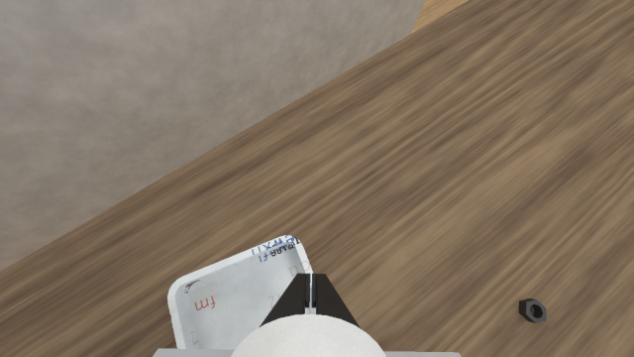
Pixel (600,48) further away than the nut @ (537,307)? yes
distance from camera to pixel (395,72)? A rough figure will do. 0.30 m
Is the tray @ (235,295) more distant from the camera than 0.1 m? yes
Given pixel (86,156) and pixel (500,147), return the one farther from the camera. pixel (86,156)
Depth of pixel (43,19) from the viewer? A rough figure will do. 0.38 m
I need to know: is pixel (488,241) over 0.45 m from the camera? no
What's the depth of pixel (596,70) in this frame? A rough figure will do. 0.30 m
